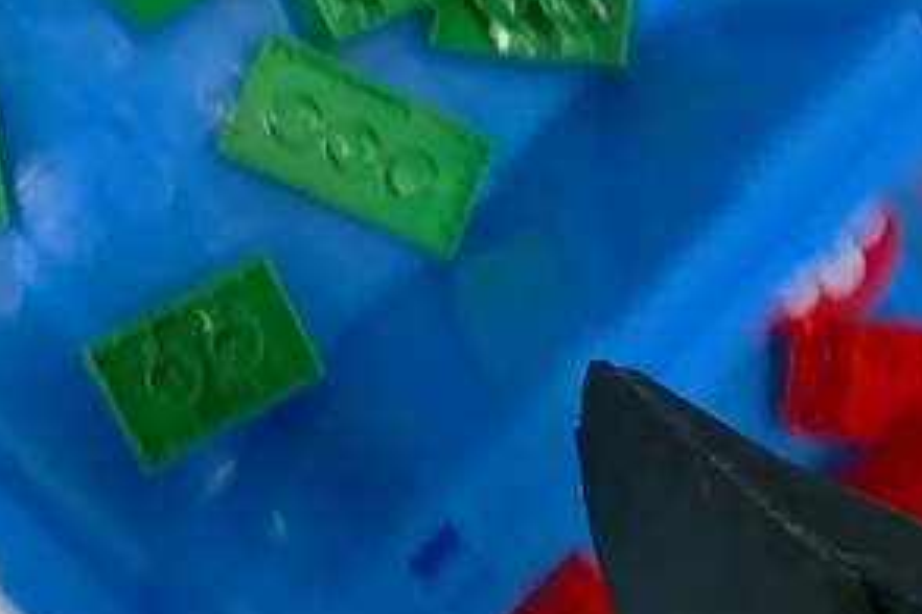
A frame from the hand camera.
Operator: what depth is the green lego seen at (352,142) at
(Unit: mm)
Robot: ~301 mm
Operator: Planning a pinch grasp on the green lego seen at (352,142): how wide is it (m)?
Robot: ~0.032 m
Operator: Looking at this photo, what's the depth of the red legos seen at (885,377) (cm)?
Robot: ~32.6 cm
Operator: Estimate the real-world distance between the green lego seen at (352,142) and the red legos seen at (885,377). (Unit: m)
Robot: ~0.158 m
